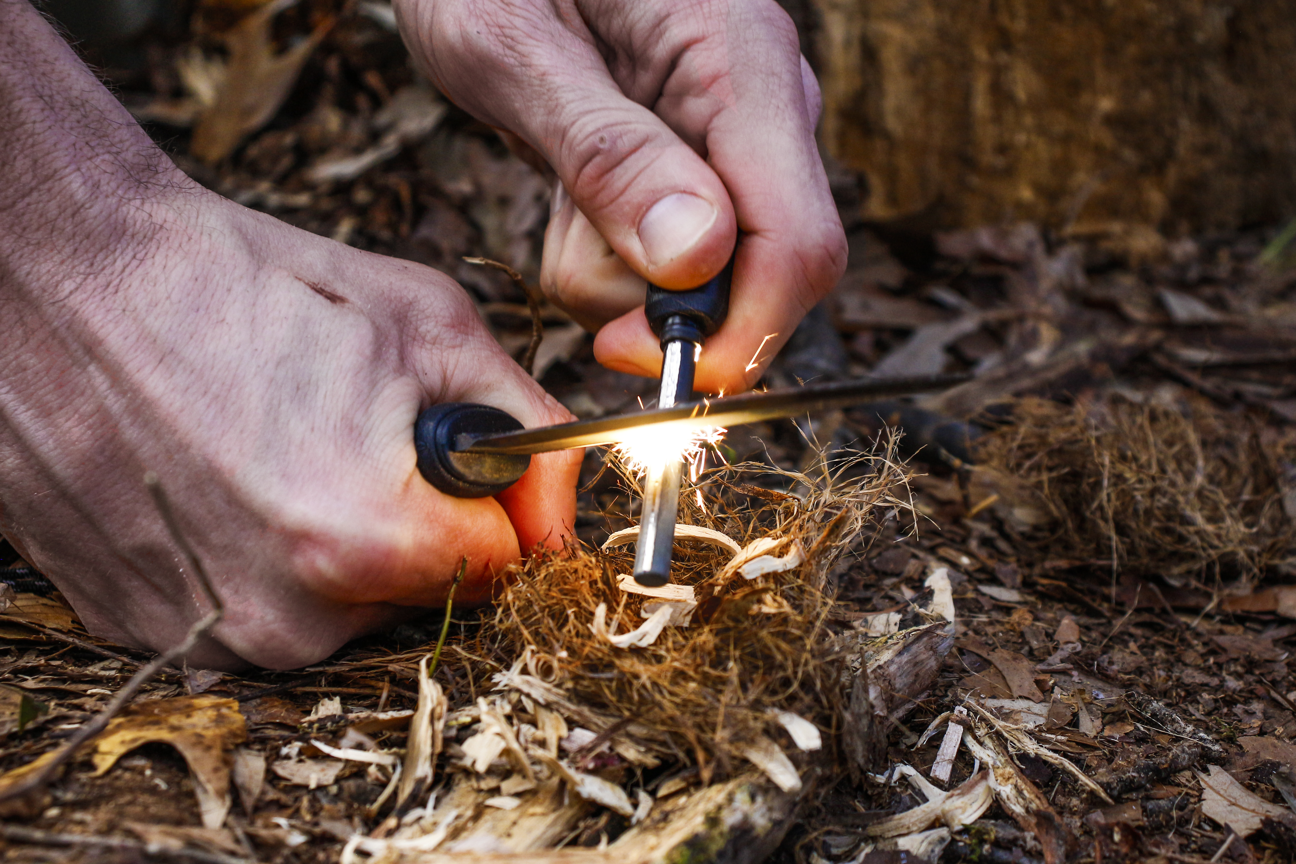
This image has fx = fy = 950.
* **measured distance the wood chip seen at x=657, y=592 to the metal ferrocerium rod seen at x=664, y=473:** 1.0 inches
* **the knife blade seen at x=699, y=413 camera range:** 6.9 inches
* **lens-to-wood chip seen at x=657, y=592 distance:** 7.6 inches
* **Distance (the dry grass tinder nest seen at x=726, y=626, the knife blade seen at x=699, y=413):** 1.7 inches
